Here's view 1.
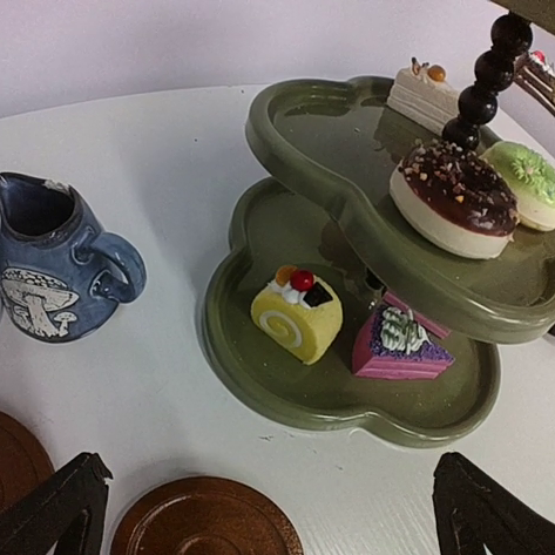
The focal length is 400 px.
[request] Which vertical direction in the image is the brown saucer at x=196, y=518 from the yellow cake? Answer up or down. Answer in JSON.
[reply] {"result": "down"}
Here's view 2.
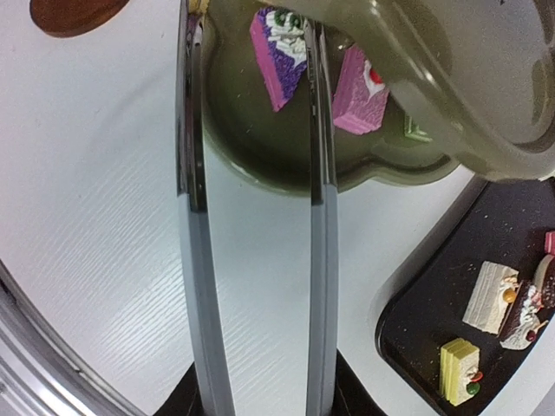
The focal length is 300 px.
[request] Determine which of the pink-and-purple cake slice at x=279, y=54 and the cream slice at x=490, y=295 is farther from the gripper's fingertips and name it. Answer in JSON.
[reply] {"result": "cream slice"}
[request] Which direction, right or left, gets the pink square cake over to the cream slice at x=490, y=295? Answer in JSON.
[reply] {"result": "right"}
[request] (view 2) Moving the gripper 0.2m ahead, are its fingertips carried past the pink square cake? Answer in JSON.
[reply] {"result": true}
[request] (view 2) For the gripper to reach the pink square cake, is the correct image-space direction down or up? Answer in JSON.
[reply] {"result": "up"}
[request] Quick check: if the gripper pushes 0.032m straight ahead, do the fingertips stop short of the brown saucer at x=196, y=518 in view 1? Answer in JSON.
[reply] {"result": true}
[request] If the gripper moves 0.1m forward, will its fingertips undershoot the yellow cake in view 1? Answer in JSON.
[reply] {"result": true}
